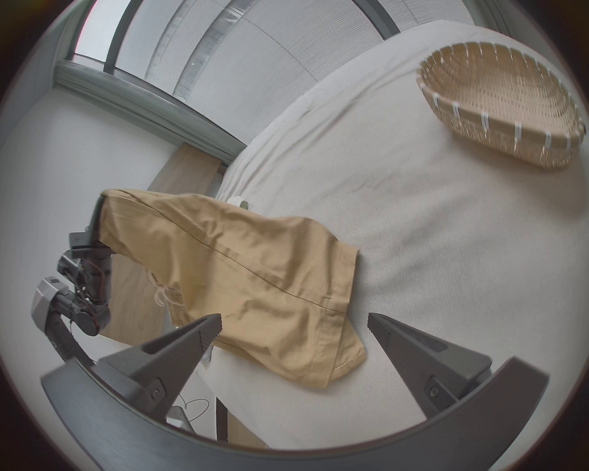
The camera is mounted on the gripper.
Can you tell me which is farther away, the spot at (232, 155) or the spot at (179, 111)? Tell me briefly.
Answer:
Probably the spot at (232, 155).
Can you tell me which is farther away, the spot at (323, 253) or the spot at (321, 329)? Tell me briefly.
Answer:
Probably the spot at (323, 253).
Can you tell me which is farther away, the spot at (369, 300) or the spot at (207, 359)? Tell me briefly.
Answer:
Probably the spot at (207, 359).
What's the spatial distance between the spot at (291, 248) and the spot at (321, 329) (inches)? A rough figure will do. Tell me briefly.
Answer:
Around 4 inches.
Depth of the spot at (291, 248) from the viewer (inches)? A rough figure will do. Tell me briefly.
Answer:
I'd say 7 inches.
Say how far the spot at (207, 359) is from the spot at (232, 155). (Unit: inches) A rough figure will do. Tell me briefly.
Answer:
They're about 56 inches apart.
